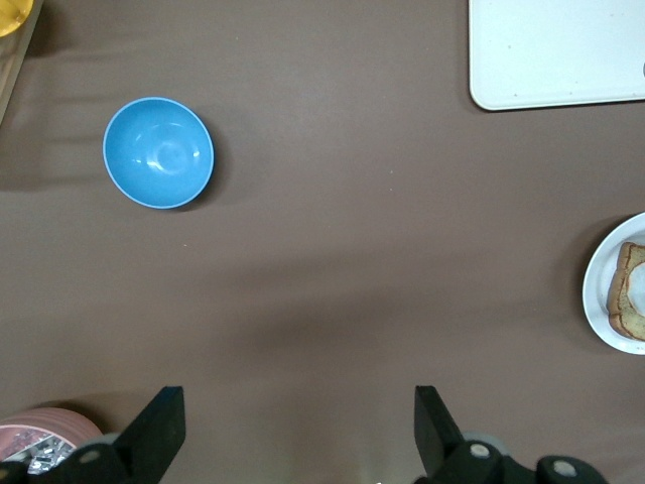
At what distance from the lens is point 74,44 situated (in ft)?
1.65

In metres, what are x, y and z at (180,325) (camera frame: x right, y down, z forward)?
(-0.215, 0.117, 0.578)

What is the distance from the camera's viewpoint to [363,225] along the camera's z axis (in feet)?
1.84

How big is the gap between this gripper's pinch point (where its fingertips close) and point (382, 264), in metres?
0.42

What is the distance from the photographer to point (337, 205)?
555mm

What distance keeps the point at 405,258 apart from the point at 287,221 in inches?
7.09

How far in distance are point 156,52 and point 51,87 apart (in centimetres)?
14.6

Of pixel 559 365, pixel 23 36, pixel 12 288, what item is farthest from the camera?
pixel 559 365

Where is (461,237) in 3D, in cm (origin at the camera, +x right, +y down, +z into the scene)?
(19.8, -1.3, 57.1)

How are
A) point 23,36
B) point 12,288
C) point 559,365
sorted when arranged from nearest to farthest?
point 23,36 < point 12,288 < point 559,365

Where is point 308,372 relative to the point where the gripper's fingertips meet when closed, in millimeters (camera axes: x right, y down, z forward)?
(-16, 132, 436)

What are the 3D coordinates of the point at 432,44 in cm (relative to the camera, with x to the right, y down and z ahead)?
(14.4, -27.1, 52.0)

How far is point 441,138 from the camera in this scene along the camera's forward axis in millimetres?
543

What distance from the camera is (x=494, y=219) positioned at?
0.57m

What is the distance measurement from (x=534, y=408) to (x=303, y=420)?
374mm

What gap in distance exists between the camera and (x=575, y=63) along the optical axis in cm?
53.0

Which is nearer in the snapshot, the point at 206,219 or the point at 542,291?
the point at 206,219

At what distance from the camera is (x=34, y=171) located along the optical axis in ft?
1.74

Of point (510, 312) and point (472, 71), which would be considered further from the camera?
point (510, 312)

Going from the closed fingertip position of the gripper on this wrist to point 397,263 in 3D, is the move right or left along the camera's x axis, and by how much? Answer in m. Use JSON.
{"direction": "right", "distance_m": 0.116}

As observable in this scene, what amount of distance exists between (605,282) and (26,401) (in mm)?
895

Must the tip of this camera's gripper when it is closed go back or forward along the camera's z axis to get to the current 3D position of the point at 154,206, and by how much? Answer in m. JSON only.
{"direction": "forward", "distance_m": 0.337}

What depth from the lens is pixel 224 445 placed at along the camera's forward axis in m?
0.62

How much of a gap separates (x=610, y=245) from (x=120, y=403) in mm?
769

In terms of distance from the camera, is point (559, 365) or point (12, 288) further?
point (559, 365)

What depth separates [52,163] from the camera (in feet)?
1.74

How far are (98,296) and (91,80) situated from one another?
0.30 meters
